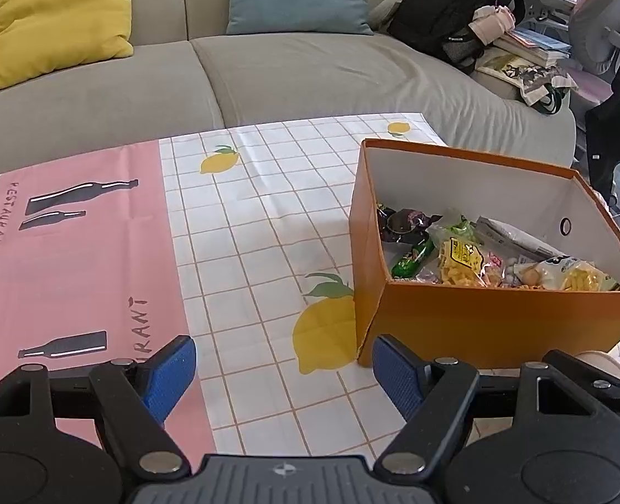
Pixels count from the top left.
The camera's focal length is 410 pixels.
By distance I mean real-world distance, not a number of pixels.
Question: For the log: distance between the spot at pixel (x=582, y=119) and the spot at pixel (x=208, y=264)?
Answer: 1320 mm.

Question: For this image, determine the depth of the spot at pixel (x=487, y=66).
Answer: 1037 mm.

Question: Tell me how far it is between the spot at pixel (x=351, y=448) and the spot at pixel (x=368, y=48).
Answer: 1005 mm.

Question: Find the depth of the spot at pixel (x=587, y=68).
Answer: 1071 mm.

